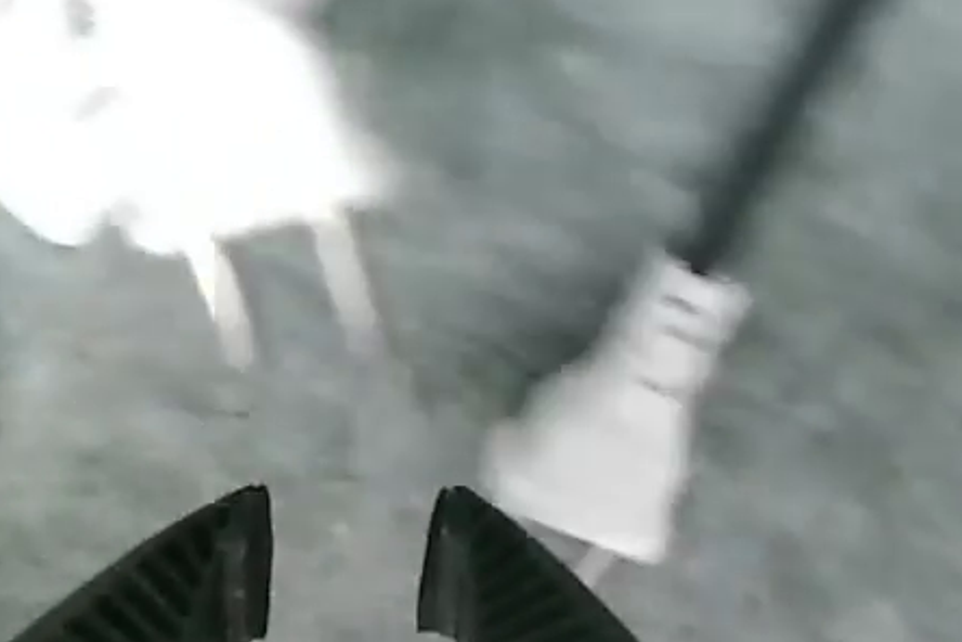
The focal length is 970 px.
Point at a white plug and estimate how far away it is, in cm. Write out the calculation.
Pixel: (590, 467)
Edge pixels: (566, 535), (659, 255)
Size in pixels = sqrt((659 - 566)^2 + (535 - 255)^2) = 295 px
Physical size ≈ 3.9 cm
Depth = focal length * physical size / size in pixels = 970 * 3.9 / 295 = 12.8 cm
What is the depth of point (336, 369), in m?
0.144
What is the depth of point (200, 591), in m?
0.110
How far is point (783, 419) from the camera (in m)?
0.131
